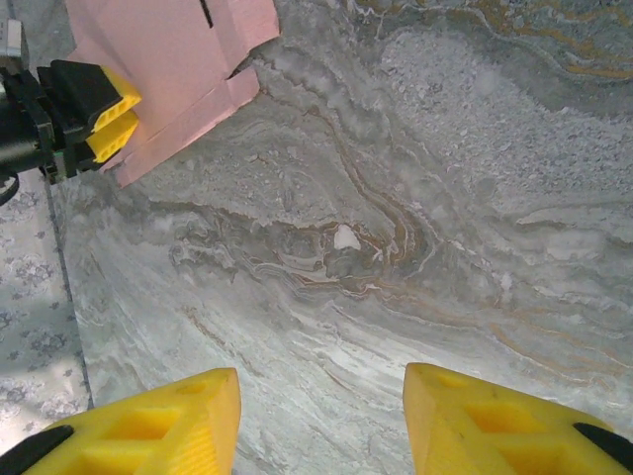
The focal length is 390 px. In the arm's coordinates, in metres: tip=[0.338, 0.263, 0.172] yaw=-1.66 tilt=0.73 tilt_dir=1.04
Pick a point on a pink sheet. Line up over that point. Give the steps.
Pink sheet: pixel (161, 44)
Spot straight below the gripper: (496, 265)
Error right in the image ≈ -0.271 m
Error up in the image ≈ 0.169 m
Image right, in the arm's axes = (cos(yaw), sin(yaw)) = (cos(-1.66), sin(-1.66)) = (-0.089, -0.996)
Image up, in the arm's axes = (-sin(yaw), cos(yaw)) = (0.996, -0.089)
Move = error right * image right + error up * image up = -0.271 * (-0.089, -0.996) + 0.169 * (0.996, -0.089) = (0.192, 0.255) m
Goal = tip + move = (0.338, 0.263) + (0.192, 0.255) = (0.530, 0.518) m
Length of the move = sqrt(0.192^2 + 0.255^2) = 0.319 m
Already lined up (within 0.02 m)? 0.319 >= 0.02, so no
